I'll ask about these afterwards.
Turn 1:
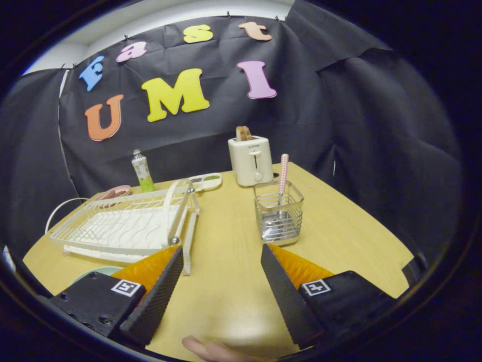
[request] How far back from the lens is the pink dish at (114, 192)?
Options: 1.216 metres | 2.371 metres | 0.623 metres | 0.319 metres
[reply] 0.623 metres
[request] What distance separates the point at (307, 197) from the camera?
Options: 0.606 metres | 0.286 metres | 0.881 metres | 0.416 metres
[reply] 0.416 metres
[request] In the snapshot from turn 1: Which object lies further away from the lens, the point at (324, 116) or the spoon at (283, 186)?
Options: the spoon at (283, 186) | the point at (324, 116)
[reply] the point at (324, 116)
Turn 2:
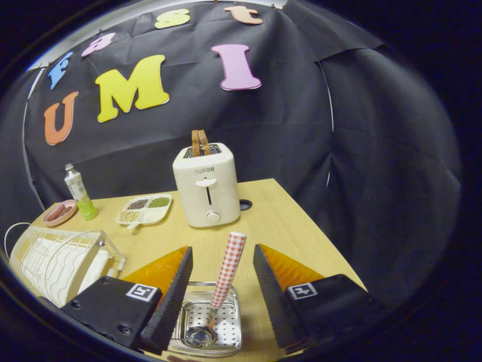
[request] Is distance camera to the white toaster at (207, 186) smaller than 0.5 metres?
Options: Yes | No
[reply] Yes
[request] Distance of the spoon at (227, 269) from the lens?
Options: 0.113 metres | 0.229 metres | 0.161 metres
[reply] 0.113 metres
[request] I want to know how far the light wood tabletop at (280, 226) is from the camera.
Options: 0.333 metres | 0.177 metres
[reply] 0.333 metres
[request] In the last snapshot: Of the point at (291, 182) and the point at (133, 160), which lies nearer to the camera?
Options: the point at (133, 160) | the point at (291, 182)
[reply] the point at (133, 160)
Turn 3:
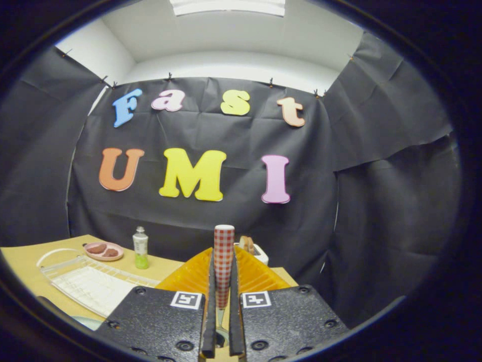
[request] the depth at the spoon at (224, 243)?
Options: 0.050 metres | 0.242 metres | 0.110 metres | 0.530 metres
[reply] 0.110 metres
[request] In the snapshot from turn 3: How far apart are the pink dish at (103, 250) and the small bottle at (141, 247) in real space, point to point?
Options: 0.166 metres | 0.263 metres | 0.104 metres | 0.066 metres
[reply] 0.263 metres
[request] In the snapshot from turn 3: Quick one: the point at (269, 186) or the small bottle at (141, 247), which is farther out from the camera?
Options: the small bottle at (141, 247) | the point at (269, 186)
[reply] the point at (269, 186)
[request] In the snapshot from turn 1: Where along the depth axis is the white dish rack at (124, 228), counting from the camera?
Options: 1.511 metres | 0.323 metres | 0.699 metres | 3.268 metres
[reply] 0.323 metres
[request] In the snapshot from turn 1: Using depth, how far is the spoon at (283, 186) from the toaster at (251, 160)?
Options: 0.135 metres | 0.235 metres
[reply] 0.235 metres
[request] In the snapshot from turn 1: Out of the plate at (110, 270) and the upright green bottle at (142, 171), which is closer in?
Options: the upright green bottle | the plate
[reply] the plate
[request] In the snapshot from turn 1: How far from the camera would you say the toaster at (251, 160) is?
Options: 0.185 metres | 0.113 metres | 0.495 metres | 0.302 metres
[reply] 0.495 metres
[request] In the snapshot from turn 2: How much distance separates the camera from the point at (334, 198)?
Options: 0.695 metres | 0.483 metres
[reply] 0.695 metres
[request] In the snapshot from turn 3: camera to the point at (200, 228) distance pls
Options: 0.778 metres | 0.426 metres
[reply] 0.778 metres
